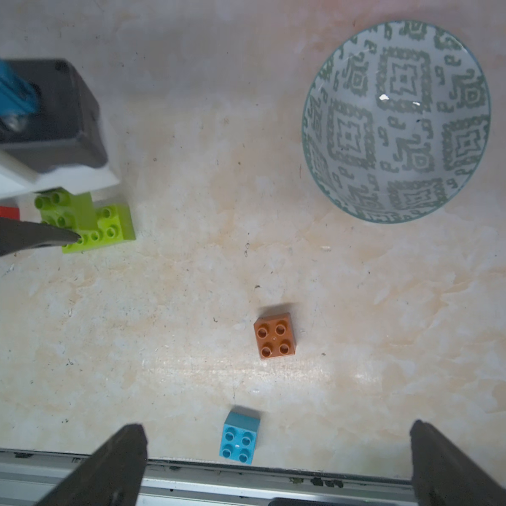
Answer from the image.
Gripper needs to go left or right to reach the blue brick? Left
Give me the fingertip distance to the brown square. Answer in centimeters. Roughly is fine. 15 centimeters
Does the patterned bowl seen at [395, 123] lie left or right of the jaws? Right
